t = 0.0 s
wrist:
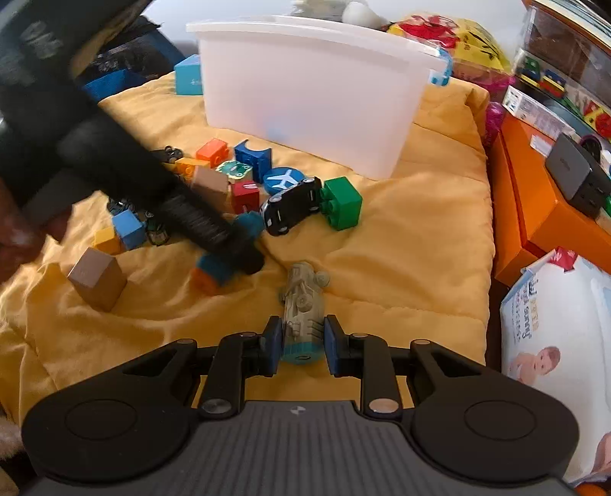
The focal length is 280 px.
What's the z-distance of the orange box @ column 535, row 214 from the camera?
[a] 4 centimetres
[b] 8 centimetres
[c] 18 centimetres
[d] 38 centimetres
c

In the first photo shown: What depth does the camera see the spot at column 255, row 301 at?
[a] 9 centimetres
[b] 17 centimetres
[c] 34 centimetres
b

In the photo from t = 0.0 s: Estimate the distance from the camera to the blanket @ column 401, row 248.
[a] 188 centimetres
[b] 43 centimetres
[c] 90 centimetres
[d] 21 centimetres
d

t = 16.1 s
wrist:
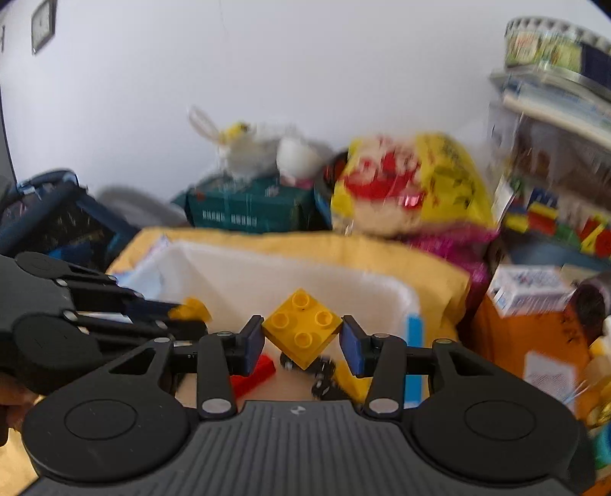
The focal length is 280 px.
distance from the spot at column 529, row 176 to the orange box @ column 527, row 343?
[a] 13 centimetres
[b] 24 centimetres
b

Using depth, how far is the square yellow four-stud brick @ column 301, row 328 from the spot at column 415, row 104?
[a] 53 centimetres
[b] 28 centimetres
a

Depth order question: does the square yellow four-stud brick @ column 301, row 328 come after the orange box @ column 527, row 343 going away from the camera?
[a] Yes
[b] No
b

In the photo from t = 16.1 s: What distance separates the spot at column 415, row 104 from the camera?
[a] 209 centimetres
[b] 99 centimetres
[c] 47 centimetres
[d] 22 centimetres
c

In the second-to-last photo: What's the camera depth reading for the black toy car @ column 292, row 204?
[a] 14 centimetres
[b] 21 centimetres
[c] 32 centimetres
b

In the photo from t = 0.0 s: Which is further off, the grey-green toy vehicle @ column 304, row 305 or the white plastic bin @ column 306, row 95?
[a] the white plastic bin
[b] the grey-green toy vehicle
a

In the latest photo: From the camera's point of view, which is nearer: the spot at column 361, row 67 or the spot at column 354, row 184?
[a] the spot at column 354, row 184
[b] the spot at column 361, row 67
a

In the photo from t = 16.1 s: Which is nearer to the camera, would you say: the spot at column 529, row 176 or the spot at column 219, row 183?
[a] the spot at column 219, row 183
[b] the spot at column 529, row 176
b

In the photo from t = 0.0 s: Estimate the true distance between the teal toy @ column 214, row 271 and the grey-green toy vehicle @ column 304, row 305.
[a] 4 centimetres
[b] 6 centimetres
b

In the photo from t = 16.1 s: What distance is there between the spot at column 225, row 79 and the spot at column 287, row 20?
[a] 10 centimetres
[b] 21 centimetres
b

